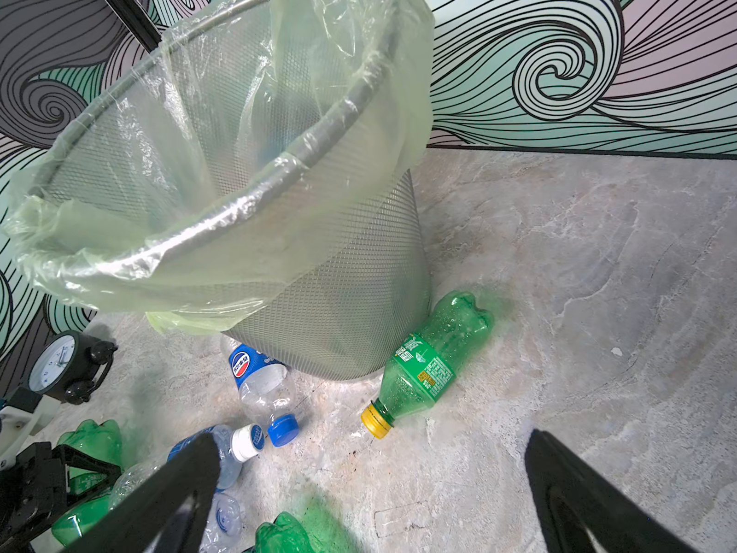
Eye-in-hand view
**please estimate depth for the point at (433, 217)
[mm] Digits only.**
449

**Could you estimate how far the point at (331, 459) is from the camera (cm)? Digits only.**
33.8

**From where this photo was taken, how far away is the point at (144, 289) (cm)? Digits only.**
14.4

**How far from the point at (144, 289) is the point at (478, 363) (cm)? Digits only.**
30.4

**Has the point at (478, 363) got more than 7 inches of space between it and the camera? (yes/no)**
yes

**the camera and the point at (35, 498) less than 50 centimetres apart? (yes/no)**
yes

